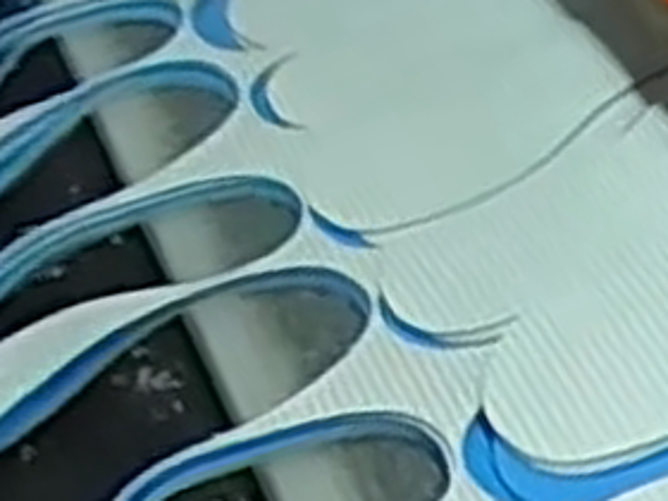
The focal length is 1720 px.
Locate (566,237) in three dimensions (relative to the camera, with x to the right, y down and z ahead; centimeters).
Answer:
(10.2, -0.6, 75.3)

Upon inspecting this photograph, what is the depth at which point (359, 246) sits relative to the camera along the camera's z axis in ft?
2.471

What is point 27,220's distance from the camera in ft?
2.614

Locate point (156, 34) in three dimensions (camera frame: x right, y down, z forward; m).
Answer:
(-0.089, -0.108, 0.873)

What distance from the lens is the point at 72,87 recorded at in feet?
2.752

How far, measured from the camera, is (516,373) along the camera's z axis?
702mm

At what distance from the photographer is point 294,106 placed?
85.4cm

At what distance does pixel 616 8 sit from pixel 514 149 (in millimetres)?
99

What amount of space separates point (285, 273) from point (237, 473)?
0.102m

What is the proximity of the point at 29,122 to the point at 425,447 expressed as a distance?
11.18 inches

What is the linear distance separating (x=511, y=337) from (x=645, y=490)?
10.2 centimetres

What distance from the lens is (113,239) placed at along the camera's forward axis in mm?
792

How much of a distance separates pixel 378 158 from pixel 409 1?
125 millimetres

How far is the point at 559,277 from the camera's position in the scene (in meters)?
0.745

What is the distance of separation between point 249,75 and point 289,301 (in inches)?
6.02

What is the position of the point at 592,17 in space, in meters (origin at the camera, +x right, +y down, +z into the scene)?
(0.129, -0.116, 0.854)

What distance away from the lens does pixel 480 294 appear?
0.748 m

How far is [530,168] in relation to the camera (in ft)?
2.587
